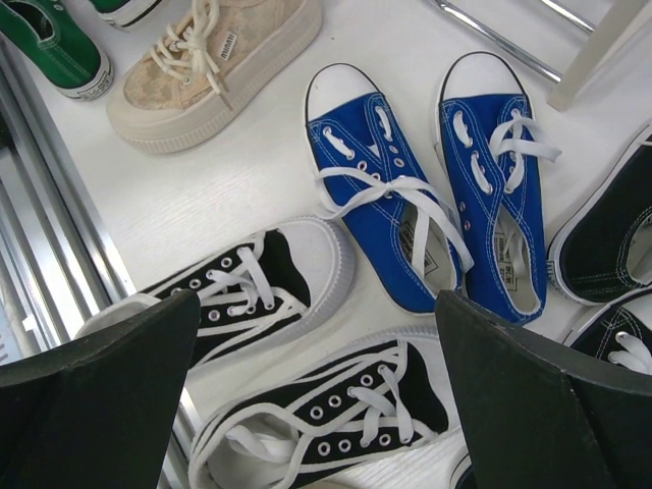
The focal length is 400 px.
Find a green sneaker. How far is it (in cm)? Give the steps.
Location: (39, 25)
Edge pixels: (34, 63), (75, 23)
Size in pixels = √((75 - 34)² + (63 - 23)²) = 57 px
Real size ≈ 6.0 cm
Depth = focal length · real size / size in pixels = 400 · 6.0 / 57 = 42.1 cm
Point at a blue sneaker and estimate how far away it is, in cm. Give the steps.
Location: (372, 183)
Edge pixels: (332, 218), (419, 165)
Size in pixels = √((419 - 332)² + (218 - 165)²) = 102 px
Real size ≈ 8.3 cm
Depth = focal length · real size / size in pixels = 400 · 8.3 / 102 = 32.5 cm
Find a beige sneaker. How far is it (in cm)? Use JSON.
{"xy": [202, 73], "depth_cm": 36.2}
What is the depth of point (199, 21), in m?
0.344
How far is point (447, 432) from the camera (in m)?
0.299
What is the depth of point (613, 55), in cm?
33.6
